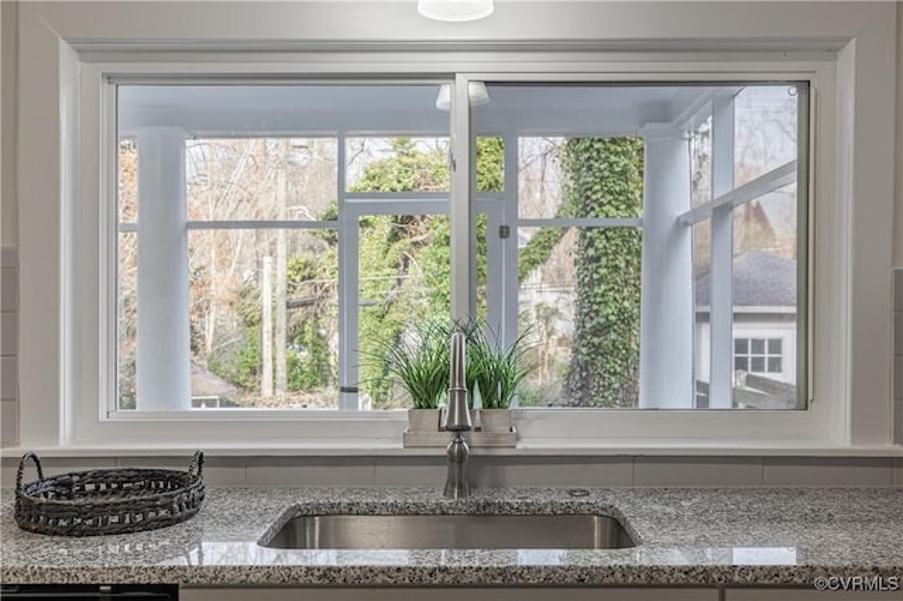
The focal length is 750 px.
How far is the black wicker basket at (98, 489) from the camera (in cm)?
142.1
